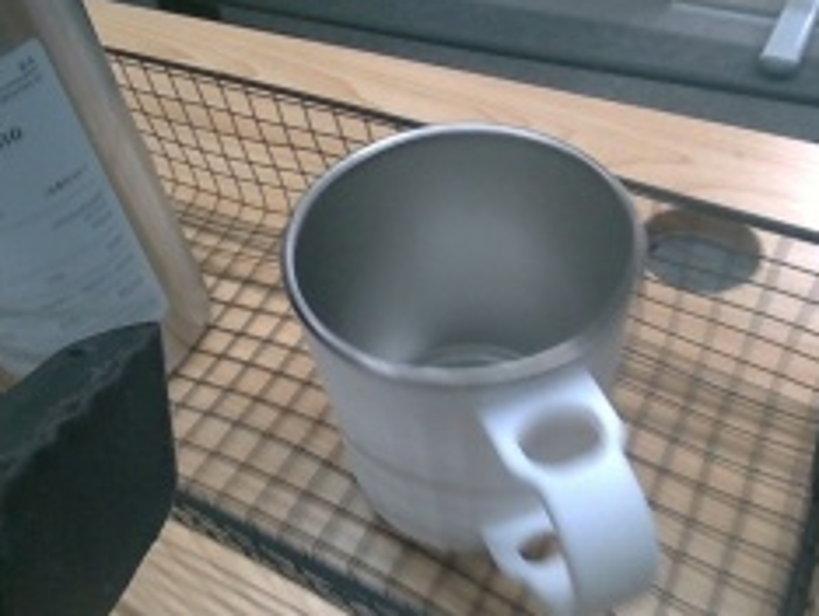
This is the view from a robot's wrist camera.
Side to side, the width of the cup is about 68 mm.
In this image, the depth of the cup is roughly 232 mm.
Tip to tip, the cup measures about 116 mm.
